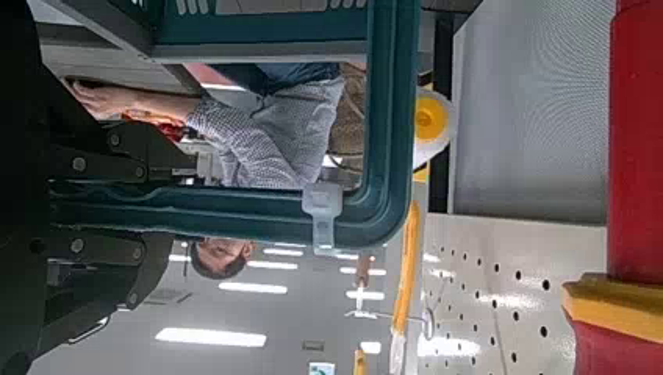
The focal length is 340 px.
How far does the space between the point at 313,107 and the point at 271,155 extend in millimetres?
294

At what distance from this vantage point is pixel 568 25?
25.5 cm

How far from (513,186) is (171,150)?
0.293m

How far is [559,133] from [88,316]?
11.94 inches

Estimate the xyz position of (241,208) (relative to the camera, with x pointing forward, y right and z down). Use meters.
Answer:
(0.098, -0.027, 0.005)

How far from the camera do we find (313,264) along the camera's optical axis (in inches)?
165.23

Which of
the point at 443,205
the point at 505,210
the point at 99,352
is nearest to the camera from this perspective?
the point at 505,210

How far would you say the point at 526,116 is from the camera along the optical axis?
0.299 metres

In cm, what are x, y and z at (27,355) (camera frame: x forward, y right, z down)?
(8.0, -7.2, 3.9)

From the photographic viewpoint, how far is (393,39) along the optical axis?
0.089m

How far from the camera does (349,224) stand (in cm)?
9.1

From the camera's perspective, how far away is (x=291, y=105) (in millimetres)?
1236

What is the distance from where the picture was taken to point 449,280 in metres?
0.361

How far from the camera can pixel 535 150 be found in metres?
0.284

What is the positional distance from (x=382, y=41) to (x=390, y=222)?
0.158ft

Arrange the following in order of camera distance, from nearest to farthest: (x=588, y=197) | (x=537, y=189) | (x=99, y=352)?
(x=588, y=197), (x=537, y=189), (x=99, y=352)

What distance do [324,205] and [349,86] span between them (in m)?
1.388

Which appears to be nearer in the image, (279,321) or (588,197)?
(588,197)

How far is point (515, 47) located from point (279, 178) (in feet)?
2.773

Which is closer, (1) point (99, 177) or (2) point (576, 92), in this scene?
(1) point (99, 177)

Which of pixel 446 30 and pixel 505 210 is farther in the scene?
pixel 446 30

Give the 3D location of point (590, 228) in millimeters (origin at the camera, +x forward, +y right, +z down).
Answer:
(184, 140, 21)

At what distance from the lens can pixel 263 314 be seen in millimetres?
3650
